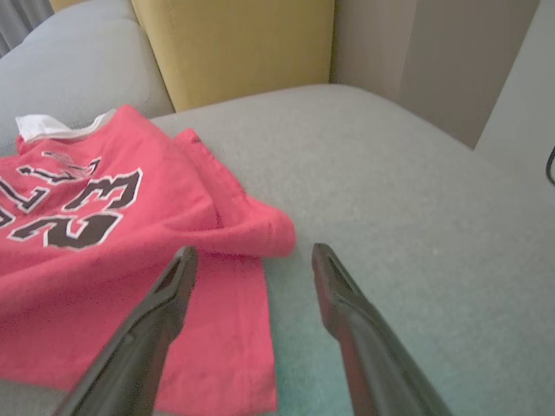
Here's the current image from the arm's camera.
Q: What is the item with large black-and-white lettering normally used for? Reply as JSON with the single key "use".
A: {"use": "being worn as clothing"}
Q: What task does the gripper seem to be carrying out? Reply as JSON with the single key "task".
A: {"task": "handling or folding a piece of red clothing"}
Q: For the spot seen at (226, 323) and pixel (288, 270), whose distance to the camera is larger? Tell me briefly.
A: Pixel (288, 270), by depth.
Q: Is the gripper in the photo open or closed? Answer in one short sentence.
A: The gripper is open.
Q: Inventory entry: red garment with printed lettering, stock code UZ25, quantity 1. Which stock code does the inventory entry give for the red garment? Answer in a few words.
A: UZ25
